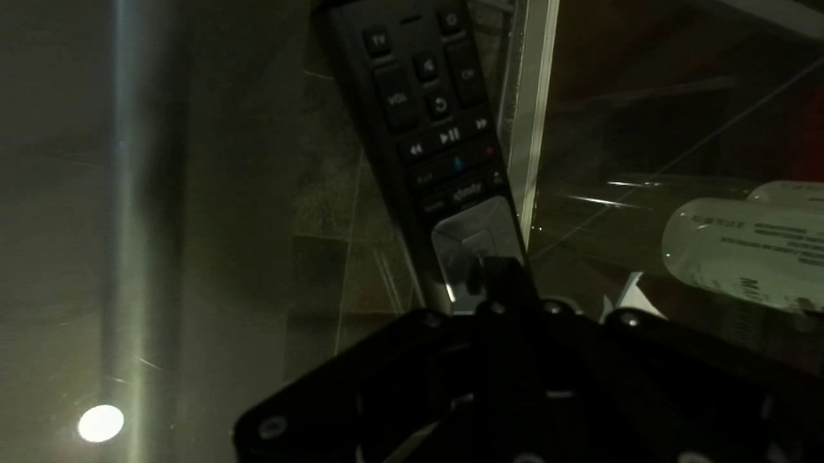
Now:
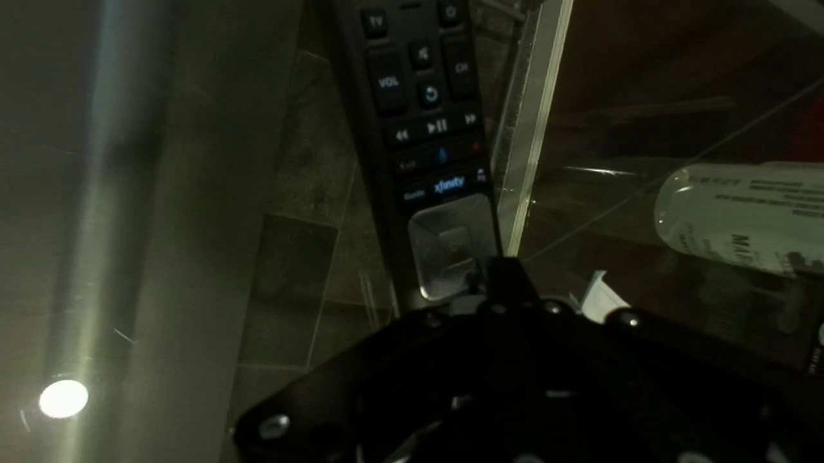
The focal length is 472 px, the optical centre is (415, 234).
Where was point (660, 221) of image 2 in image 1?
[668, 254]
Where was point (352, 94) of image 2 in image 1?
moved
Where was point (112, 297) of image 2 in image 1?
[154, 419]
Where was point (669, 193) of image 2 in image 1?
[676, 226]
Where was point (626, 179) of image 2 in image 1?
[631, 211]
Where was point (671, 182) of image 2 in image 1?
[678, 217]
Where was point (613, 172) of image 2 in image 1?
[617, 206]
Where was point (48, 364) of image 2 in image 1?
out of view
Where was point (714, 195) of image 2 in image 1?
[719, 236]
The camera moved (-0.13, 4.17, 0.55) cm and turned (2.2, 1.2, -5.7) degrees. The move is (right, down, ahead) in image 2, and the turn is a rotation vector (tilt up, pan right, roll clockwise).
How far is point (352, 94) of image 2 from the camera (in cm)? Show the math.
Match in image 1: it moved, so can't triangulate
Depth by eye ≈ 15.1 cm
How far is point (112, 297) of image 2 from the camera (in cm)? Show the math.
Match in image 1: (154, 419)
Lens distortion: small
Without the rotation = (154, 419) rotated by (-2.2, -1.2, 5.7) degrees = (118, 414)
Parallax in y = 414 - 297 = 117 px
Pixels from centre = 414 - 234 = 180 px
Depth = (focal length × move down - pixels from centre × move ahead) / parallax = (472 × 4.17 - 180 × 0.55) / 117 = (1968.24 - 99) / 117 = 1869.24 / 117 = 16.0 cm
